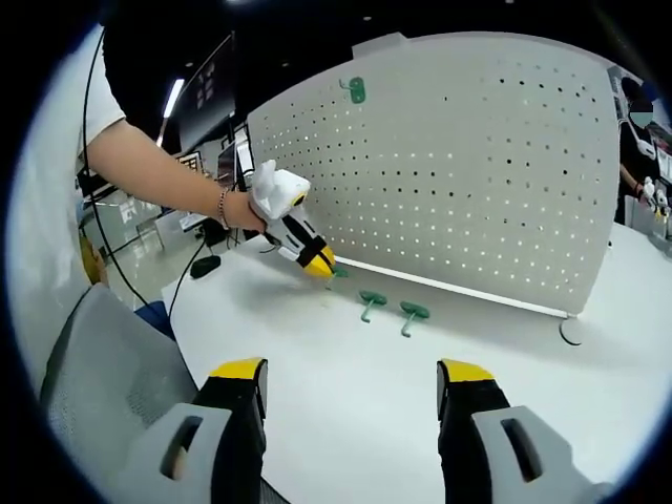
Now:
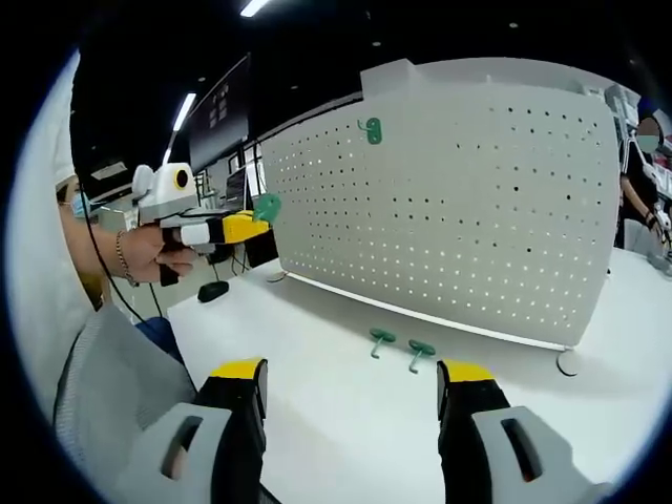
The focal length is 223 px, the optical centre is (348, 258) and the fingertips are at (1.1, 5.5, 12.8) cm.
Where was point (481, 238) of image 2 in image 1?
[472, 211]
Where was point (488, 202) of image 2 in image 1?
[480, 173]
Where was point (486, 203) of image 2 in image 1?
[478, 174]
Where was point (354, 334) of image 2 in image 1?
[344, 298]
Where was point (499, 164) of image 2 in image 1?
[490, 133]
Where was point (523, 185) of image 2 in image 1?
[516, 158]
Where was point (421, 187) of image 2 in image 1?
[410, 159]
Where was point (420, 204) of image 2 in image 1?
[409, 177]
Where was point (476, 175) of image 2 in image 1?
[466, 143]
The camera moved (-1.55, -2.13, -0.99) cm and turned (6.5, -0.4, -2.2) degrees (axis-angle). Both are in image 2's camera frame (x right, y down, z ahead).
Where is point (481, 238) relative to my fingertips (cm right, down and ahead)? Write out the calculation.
In image 1: (472, 211)
Lens distortion: too large to triangulate
Estimated depth ≈ 26.5 cm
Right of the camera ≈ 18.2 cm
Down from the camera ≈ -2.6 cm
From the fingertips = (right, down, depth) - fingertips = (18.2, -2.6, 26.5) - (1.1, 5.5, 12.8) = (17.1, -8.1, 13.7) cm
Is that point where the fingertips would close? no
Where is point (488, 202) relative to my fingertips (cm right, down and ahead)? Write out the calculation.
In image 1: (480, 173)
Lens distortion: too large to triangulate
Estimated depth ≈ 24.2 cm
Right of the camera ≈ 18.4 cm
Down from the camera ≈ -7.3 cm
From the fingertips = (right, down, depth) - fingertips = (18.4, -7.3, 24.2) - (1.1, 5.5, 12.8) = (17.3, -12.8, 11.4) cm
Is that point where the fingertips would close? no
